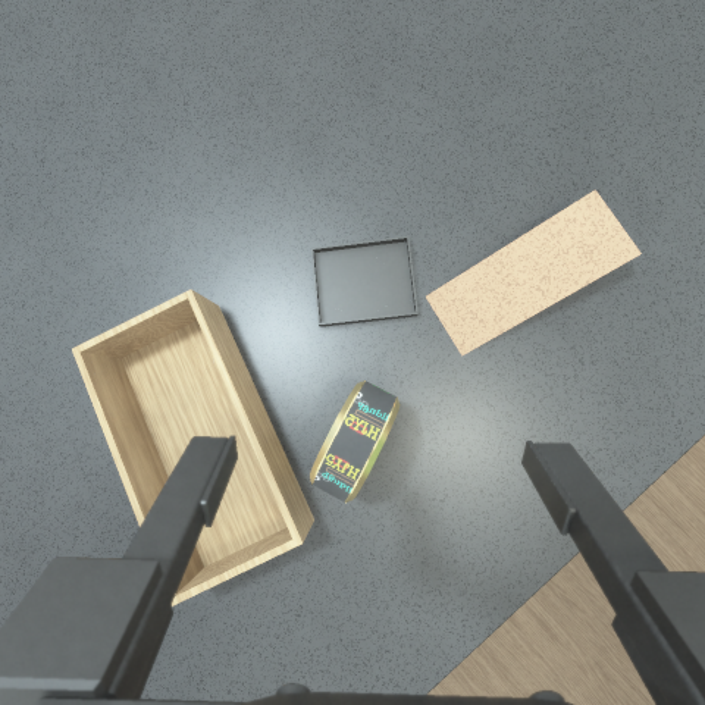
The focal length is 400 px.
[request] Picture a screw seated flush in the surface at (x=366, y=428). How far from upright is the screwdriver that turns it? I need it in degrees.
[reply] around 20 degrees
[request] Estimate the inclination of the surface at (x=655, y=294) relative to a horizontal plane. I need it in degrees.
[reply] around 0 degrees
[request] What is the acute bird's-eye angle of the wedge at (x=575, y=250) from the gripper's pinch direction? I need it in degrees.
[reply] around 31 degrees
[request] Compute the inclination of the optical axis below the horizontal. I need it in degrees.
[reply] around 83 degrees
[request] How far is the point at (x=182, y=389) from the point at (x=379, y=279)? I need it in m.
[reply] around 0.198m
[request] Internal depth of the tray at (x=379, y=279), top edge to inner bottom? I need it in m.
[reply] around 0.008m
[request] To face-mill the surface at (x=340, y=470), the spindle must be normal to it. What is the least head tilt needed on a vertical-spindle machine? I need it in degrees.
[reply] around 26 degrees
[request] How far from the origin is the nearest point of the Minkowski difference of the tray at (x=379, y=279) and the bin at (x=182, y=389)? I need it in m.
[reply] around 0.074m
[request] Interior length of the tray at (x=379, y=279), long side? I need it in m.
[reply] around 0.082m
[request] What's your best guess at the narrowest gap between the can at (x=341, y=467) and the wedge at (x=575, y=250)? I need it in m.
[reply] around 0.075m
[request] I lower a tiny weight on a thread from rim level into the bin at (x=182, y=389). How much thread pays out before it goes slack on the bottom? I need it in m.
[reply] around 0.050m
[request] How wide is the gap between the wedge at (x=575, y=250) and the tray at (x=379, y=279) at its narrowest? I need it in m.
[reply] around 0.009m
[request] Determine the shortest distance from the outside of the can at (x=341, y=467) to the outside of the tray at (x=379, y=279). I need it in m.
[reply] around 0.058m
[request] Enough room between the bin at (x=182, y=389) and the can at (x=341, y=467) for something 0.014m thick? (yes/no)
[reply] yes
